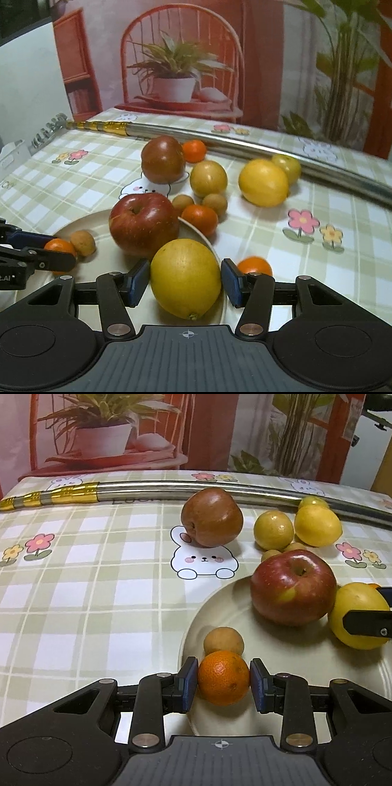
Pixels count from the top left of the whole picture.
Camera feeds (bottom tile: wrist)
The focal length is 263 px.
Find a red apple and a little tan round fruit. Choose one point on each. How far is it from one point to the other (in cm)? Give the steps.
Red apple: pixel (293, 587), depth ≈ 18.1 cm
Little tan round fruit: pixel (223, 640), depth ≈ 17.3 cm
Offset across the image ≈ 6.1 cm
Depth offset = 18.1 − 17.3 = 0.8 cm
Distance = √(offset across the image² + depth offset²) = √(6.1² + 0.8²) = 6.2 cm
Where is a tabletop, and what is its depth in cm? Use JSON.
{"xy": [70, 588], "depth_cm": 22.4}
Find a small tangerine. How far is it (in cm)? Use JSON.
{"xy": [223, 676], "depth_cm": 14.2}
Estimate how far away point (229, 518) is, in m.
0.259
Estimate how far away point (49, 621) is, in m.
0.197
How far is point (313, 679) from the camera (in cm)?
19.4
